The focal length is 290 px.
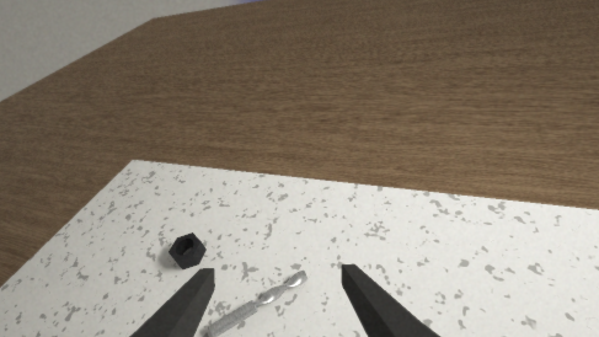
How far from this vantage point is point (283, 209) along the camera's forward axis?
34.9 cm

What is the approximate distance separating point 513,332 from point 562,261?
81 mm

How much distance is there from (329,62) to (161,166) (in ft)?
6.95

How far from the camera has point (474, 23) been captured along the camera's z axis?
7.780ft

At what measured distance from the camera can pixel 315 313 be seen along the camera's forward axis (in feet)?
0.84

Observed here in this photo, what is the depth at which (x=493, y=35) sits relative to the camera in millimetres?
2170

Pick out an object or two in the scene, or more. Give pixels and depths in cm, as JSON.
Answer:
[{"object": "nut", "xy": [183, 247], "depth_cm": 32.3}]

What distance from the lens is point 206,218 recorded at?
359 millimetres

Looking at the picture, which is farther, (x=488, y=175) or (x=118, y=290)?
(x=488, y=175)

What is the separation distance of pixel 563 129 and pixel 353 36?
1772mm

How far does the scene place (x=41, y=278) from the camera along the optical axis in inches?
13.00

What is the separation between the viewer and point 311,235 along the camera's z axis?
31.6 centimetres

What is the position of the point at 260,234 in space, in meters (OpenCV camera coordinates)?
(-0.046, 0.074, 0.328)

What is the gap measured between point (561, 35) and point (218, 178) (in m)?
2.51

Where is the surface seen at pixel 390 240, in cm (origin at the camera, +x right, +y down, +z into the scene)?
(8.7, 7.1, 29.7)

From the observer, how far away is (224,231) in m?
0.34

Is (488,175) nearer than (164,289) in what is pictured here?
No
